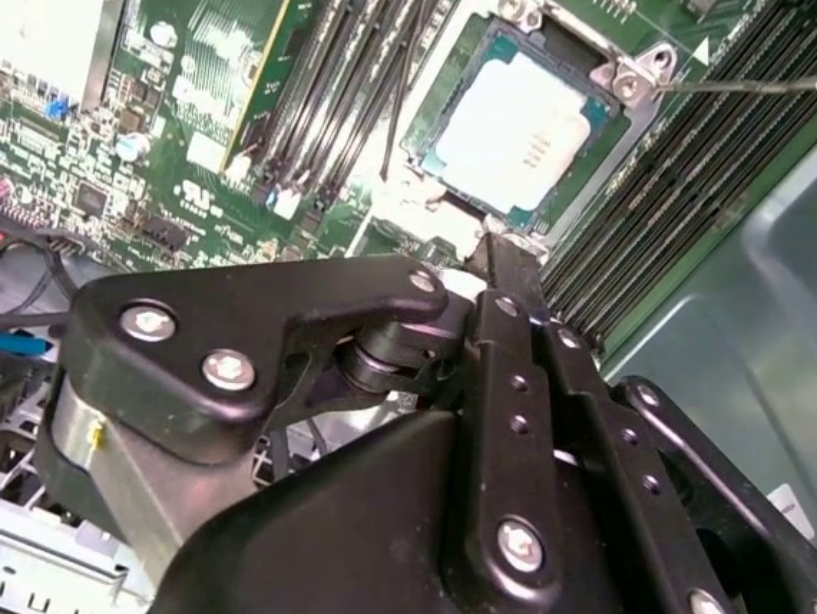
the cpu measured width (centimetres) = 4
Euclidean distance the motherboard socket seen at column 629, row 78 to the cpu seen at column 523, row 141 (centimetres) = 4
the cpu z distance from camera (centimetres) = 20
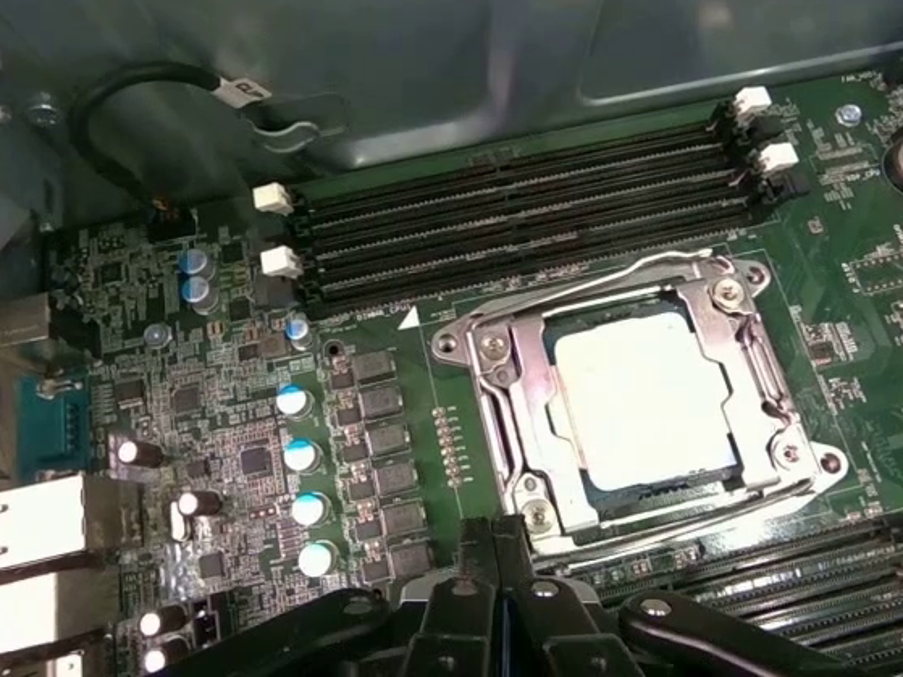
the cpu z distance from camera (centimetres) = 17
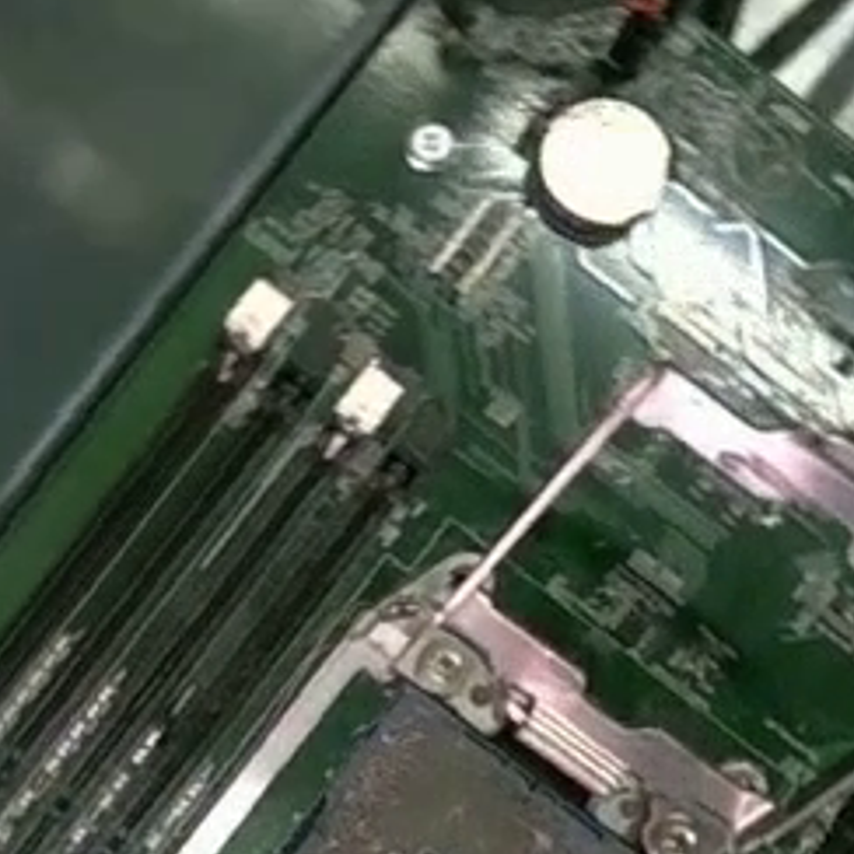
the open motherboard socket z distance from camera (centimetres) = 22
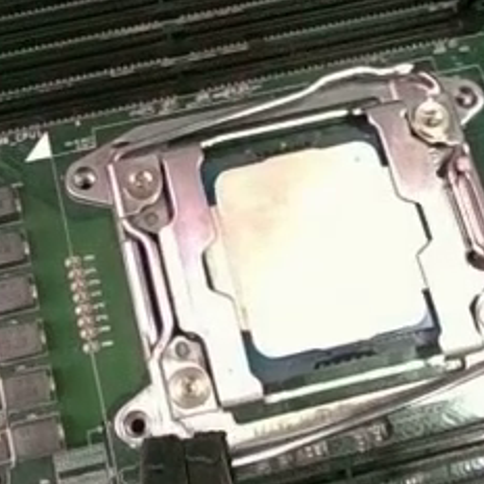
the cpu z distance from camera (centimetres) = 18
